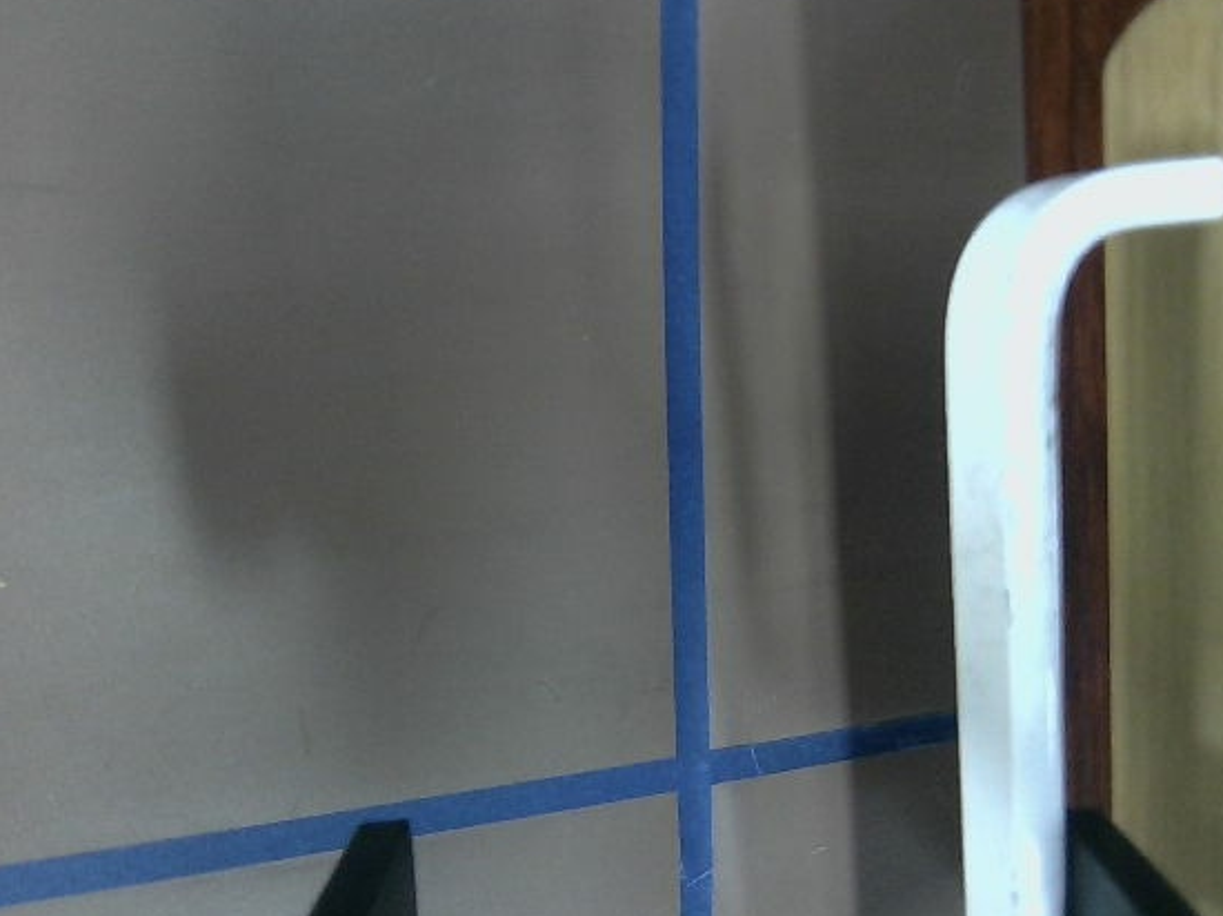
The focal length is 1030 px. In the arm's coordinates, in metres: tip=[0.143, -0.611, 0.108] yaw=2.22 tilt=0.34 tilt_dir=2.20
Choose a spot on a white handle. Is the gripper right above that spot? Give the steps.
White handle: at (1021, 254)
Spot straight below the gripper: (543, 640)
Error right in the image: about 0.034 m
Error up in the image: about 0.087 m
Image right, in the arm's axes = (cos(yaw), sin(yaw)) = (cos(2.22), sin(2.22)) = (-0.605, 0.797)
Image up, in the arm's axes = (-sin(yaw), cos(yaw)) = (-0.797, -0.605)
Move = error right * image right + error up * image up = 0.034 * (-0.605, 0.797) + 0.087 * (-0.797, -0.605) = (-0.090, -0.026) m
New position = tip + move = (0.143, -0.611) + (-0.090, -0.026) = (0.053, -0.637) m
Length of the move = sqrt((-0.090)^2 + (-0.026)^2) = 0.094 m
Lined up (within 0.02 m)? 0.094 >= 0.02, so no
